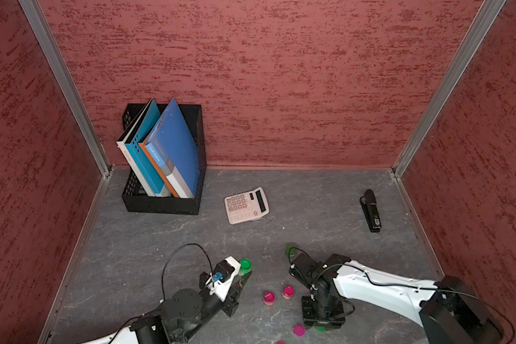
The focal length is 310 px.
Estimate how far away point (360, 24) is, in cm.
84.4
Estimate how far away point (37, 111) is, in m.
0.85
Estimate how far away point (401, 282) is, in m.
0.52
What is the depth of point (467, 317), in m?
0.48
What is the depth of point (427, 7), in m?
0.81
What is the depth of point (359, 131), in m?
1.12
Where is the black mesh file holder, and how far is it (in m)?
(135, 195), 1.146 m
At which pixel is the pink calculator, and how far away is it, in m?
(252, 205), 1.087 m
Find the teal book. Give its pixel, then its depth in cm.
(129, 141), 86.9 cm
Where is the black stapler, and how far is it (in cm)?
(367, 202), 109.7 cm
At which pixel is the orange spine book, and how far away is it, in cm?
(158, 168), 93.2 cm
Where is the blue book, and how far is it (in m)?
(174, 149), 1.046 m
